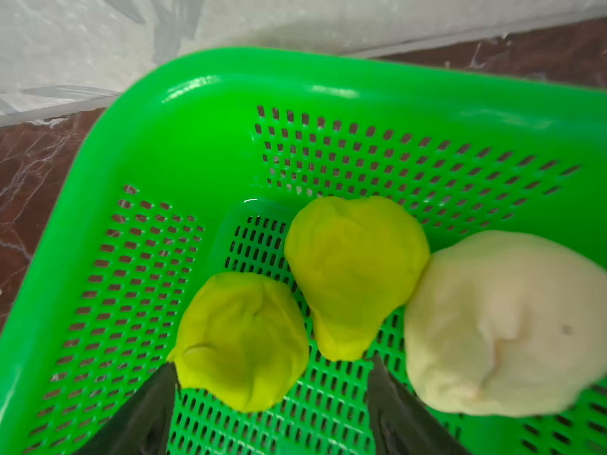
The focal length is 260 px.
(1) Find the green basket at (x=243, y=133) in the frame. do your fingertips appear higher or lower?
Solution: lower
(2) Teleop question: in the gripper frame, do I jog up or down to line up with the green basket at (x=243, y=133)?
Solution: up
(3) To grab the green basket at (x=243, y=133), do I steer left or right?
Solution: left
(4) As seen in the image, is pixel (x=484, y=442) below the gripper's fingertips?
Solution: yes
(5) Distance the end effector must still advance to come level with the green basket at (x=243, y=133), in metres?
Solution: 0.081
